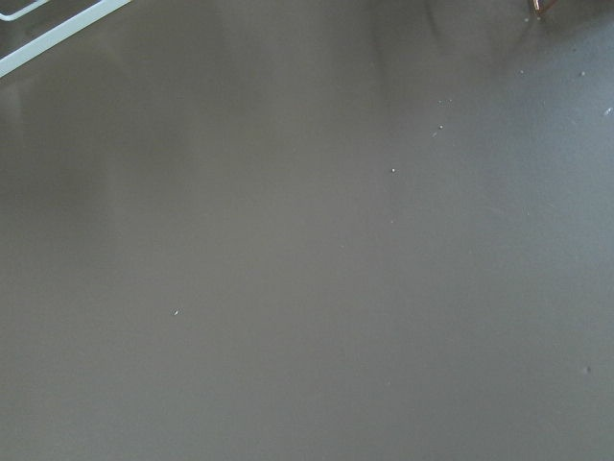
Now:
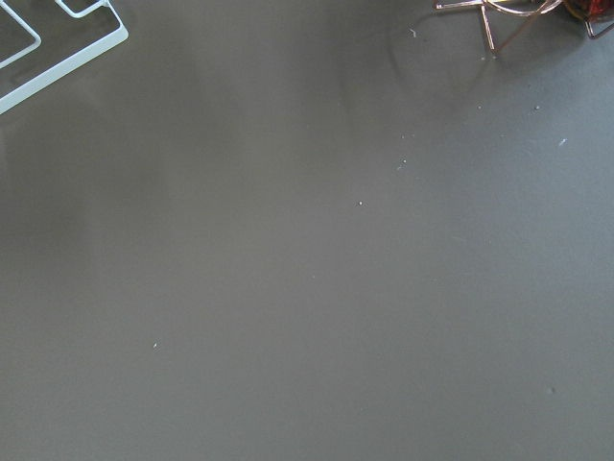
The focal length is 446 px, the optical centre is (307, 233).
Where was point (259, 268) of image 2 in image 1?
[286, 237]
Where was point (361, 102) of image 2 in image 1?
[396, 63]
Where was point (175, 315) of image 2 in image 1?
[197, 284]
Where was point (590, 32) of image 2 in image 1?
out of view
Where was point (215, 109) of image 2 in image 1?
[241, 67]
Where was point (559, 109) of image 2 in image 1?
[606, 76]
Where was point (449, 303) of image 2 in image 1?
[484, 277]
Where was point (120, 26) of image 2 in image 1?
out of view
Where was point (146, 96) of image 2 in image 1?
[168, 52]
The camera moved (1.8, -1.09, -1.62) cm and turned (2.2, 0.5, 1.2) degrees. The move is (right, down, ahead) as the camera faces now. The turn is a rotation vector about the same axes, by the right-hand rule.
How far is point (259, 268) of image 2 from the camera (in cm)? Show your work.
Same point in image 1: (286, 237)
Lens distortion: small
Without the rotation = (286, 237) rotated by (-2.2, -0.5, -1.2) degrees = (282, 255)
Parallax in x = 282 − 259 = 23 px
Pixels from centre = 282 − 307 = -25 px
Depth = (focal length × move right − pixels from centre × move ahead) ÷ parallax = (446 × 1.8 − (-25) × (-1.62)) ÷ 23 = (802.8 − 40.5) ÷ 23 = 762.3 ÷ 23 = 33.1 cm
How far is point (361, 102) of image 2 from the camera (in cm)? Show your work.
Same point in image 1: (396, 63)
Lens distortion: small
Without the rotation = (396, 63) rotated by (-2.2, -0.5, -1.2) degrees = (387, 81)
Parallax in x = 387 − 361 = 26 px
Pixels from centre = 387 − 307 = 80 px
Depth = (focal length × move right − pixels from centre × move ahead) ÷ parallax = (446 × 1.8 − 80 × (-1.62)) ÷ 26 = (802.8 − (-129.6)) ÷ 26 = 932.4 ÷ 26 = 35.9 cm
